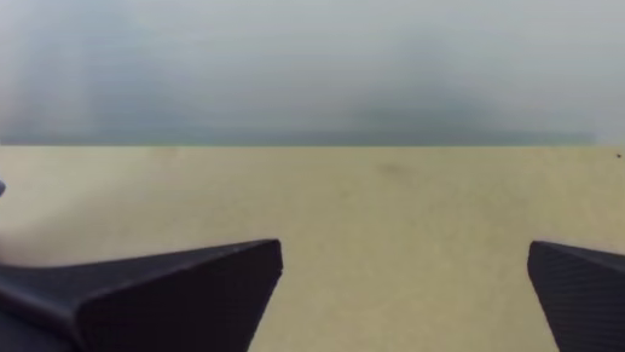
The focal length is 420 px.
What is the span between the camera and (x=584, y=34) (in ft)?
1.488

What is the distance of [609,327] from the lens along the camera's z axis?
0.060 m

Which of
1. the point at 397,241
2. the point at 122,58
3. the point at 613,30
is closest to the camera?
the point at 397,241

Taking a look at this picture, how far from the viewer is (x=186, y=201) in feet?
1.559

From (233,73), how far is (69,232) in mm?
328

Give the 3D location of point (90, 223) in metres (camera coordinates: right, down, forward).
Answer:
(-0.285, 0.062, 0.470)

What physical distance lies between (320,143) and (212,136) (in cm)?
18.9

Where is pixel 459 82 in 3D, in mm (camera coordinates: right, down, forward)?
(206, -132, 550)

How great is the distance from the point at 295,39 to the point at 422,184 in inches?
10.44

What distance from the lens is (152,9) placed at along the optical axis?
21.39 inches

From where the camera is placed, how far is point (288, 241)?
417 mm

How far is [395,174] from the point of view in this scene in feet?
1.505

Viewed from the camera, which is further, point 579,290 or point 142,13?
point 142,13

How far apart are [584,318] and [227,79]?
598 mm

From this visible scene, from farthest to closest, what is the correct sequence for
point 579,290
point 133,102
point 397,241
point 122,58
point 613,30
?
point 133,102
point 122,58
point 613,30
point 397,241
point 579,290

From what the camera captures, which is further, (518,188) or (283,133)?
(283,133)

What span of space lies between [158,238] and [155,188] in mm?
83

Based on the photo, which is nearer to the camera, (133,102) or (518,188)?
(518,188)

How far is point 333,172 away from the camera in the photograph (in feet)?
1.560

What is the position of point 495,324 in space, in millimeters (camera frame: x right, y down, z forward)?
(149, 131, 315)

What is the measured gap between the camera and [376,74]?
56.4cm

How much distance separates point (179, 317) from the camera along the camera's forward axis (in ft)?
0.232

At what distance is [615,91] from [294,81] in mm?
495
